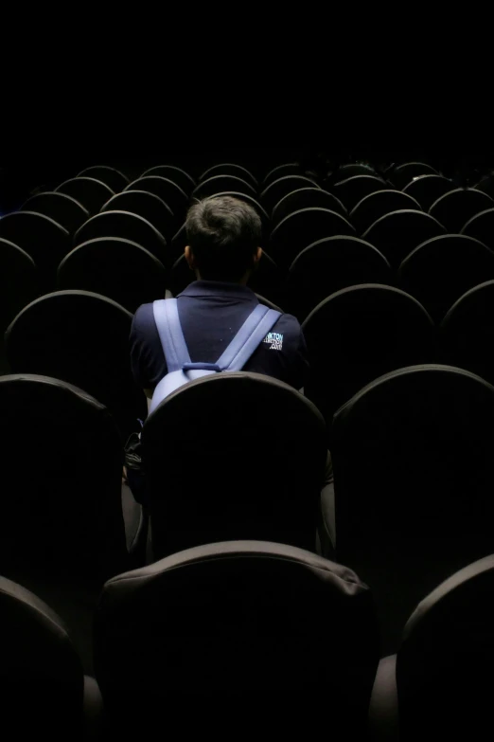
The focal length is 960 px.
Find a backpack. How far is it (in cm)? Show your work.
Location: (201, 370)
Opposite edges: (166, 359), (280, 316)
Span in the image = √((280 - 166)² + (359 - 316)²) = 122 px
Actual span ≈ 29.6 cm
Distance = focal length × actual span / span in the image = 960 × 29.6 / 122 = 232.9 cm
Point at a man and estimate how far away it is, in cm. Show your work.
Location: (221, 313)
Opposite edges: (199, 202), (326, 551)
Span in the image = √((326 - 199)² + (551 - 202)²) = 371 px
Actual span ≈ 93.7 cm
Distance = focal length × actual span / span in the image = 960 × 93.7 / 371 = 242.5 cm
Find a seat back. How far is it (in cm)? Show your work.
Location: (237, 640)
Opposite edges: (95, 637), (376, 642)
Span in the image = √((376 - 95)² + (642 - 637)²) = 281 px
Actual span ≈ 45.2 cm
Distance = focal length × actual span / span in the image = 960 × 45.2 / 281 = 154.4 cm
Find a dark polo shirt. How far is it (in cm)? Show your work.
Location: (215, 334)
Opposite edges: (132, 330), (304, 341)
Span in the image = √((304 - 132)² + (341 - 330)²) = 172 px
Actual span ≈ 42.6 cm
Distance = focal length × actual span / span in the image = 960 × 42.6 / 172 = 237.8 cm
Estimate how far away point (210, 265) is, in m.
2.491
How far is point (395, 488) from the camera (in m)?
2.074
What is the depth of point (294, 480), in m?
2.048
